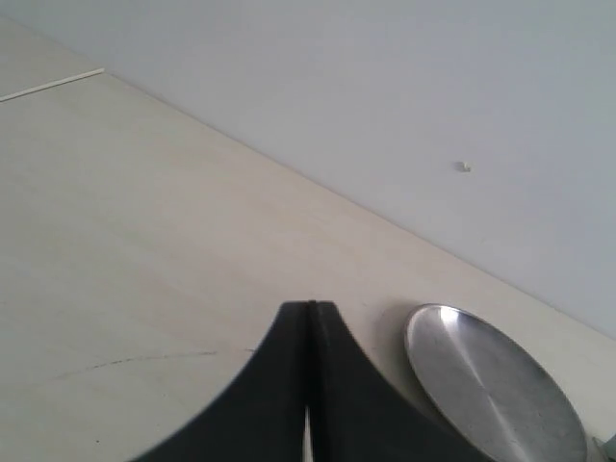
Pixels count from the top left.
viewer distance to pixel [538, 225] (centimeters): 66.3
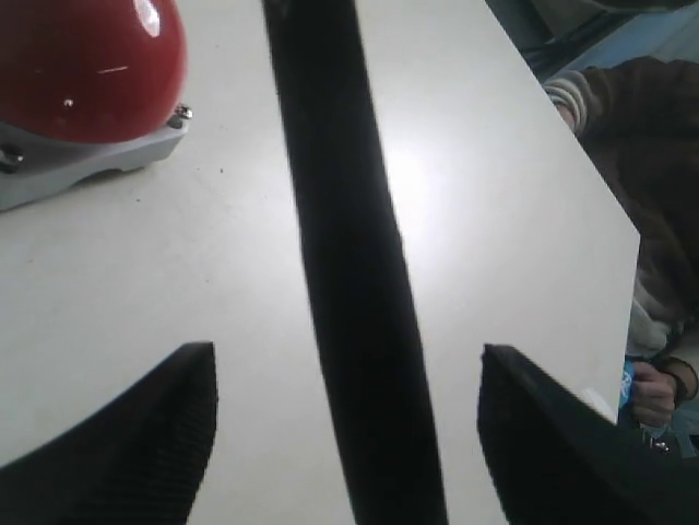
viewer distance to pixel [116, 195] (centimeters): 22.8
